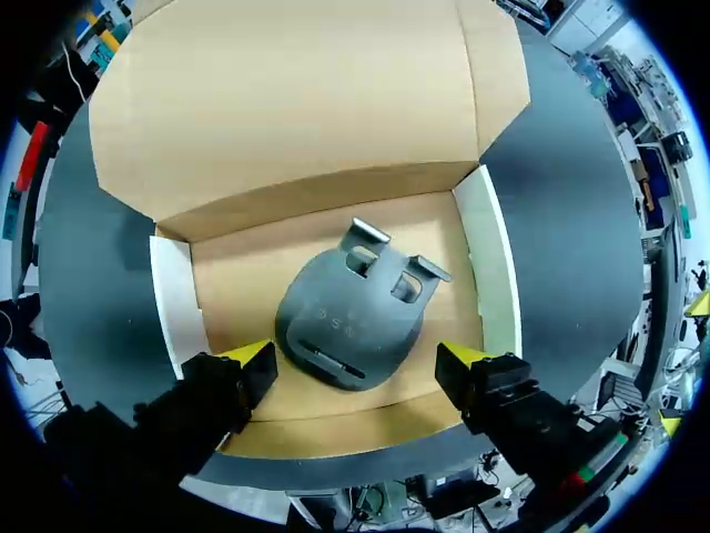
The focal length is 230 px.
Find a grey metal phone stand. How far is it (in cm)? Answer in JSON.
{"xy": [351, 310], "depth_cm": 11.8}
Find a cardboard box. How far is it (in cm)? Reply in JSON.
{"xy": [270, 124], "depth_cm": 8.5}
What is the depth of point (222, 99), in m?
0.073
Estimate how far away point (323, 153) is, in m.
0.096
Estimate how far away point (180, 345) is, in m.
0.109
